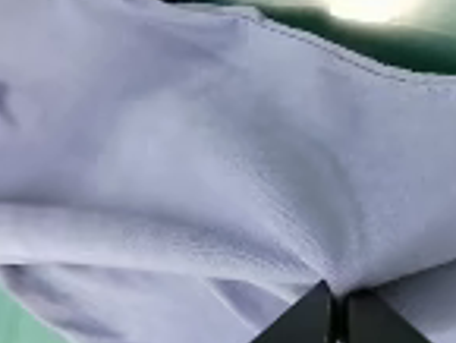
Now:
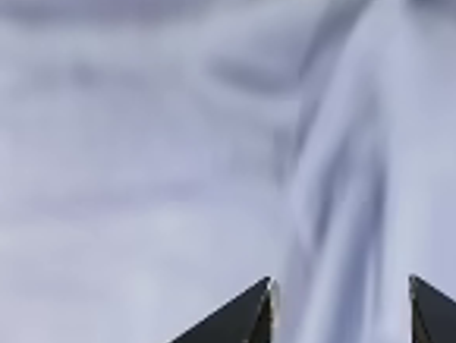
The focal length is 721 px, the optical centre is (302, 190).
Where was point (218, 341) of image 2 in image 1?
on the gripper
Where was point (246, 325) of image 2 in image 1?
on the gripper
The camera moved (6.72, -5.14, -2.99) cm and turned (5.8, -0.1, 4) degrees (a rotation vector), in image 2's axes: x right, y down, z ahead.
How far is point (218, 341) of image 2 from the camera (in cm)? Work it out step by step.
In image 1: it moves with the camera, so can't triangulate
Depth: about 13.1 cm
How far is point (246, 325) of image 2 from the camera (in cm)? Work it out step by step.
In image 1: it moves with the camera, so can't triangulate
Depth: about 13.9 cm
